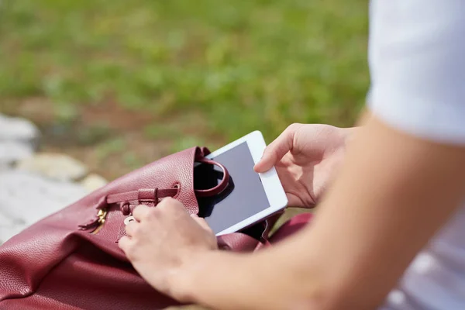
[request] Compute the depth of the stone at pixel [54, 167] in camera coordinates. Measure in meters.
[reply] It's roughly 1.94 m from the lens.
